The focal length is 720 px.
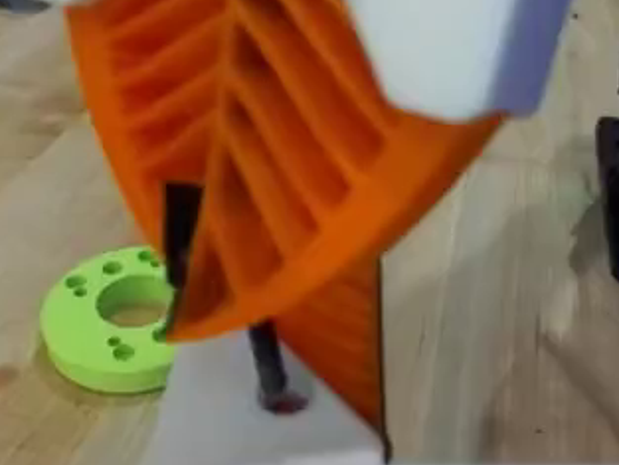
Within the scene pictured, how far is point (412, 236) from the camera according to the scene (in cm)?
44.7

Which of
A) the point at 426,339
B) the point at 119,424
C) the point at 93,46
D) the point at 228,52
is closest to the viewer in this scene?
the point at 228,52

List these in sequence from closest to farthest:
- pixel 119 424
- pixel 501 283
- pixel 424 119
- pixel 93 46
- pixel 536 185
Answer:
pixel 424 119 → pixel 93 46 → pixel 119 424 → pixel 501 283 → pixel 536 185

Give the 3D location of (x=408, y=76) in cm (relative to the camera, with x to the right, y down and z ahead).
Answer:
(1.4, -2.2, 10.0)

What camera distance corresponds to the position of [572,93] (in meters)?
0.611

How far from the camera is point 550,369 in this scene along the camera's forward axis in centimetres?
36.5

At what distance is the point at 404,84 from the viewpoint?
0.330ft

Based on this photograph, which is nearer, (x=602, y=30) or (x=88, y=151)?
(x=88, y=151)

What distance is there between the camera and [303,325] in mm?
165

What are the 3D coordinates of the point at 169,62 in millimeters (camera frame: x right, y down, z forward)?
(-26, -32, 137)

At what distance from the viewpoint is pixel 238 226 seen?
0.418 feet

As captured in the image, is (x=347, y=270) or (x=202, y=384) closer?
(x=347, y=270)

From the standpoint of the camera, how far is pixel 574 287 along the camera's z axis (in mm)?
414

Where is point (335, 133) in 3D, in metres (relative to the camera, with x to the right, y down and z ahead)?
(0.004, -0.015, 0.112)

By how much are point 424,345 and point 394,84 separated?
28.9cm

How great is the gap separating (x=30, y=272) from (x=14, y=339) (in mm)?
49

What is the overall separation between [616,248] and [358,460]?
0.364m

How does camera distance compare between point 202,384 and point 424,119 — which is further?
point 202,384

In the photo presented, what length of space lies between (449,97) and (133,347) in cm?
27.6

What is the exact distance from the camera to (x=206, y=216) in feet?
0.426

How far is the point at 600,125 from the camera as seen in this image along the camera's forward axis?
55.2 cm

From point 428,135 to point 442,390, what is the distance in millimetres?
269
